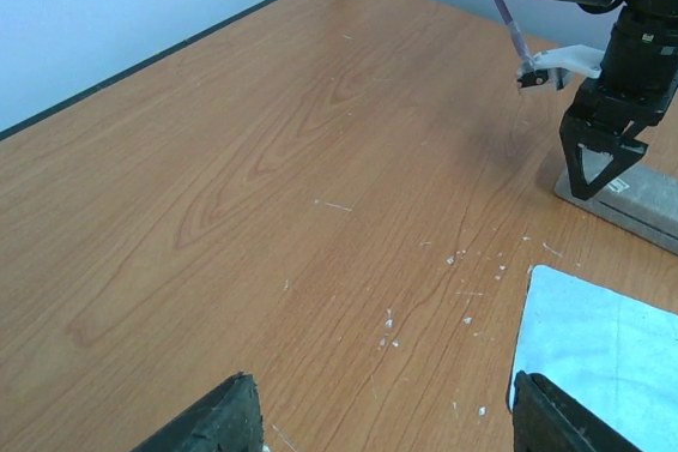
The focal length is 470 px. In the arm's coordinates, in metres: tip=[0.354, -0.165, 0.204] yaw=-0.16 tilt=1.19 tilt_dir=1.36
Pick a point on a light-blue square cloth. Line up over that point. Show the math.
Light-blue square cloth: at (621, 354)
Going straight down, the gripper lands: below the image
Gap right in the image ≈ 0.204 m
Gap up in the image ≈ 0.134 m
Image right, in the arm's axes = (cos(yaw), sin(yaw)) = (cos(-0.16), sin(-0.16)) = (0.987, -0.159)
Image up, in the arm's axes = (-sin(yaw), cos(yaw)) = (0.159, 0.987)
Move = gap right * image right + gap up * image up = 0.204 * (0.987, -0.159) + 0.134 * (0.159, 0.987) = (0.223, 0.100) m
New position = tip + move = (0.354, -0.165) + (0.223, 0.100) = (0.577, -0.065) m
Length of the move = sqrt(0.223^2 + 0.100^2) = 0.244 m
Already lined up (within 0.02 m)? 0.244 >= 0.02, so no
